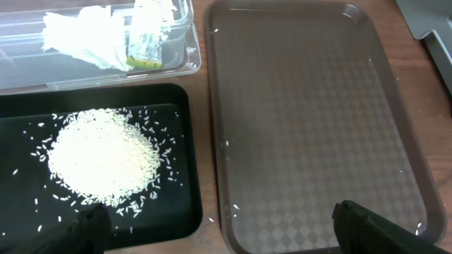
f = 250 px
end effector lateral offset to the black tray seen at (x=4, y=192) (millimetres): 253 left
the brown tray seen at (x=317, y=148) left-right relation to gripper: right
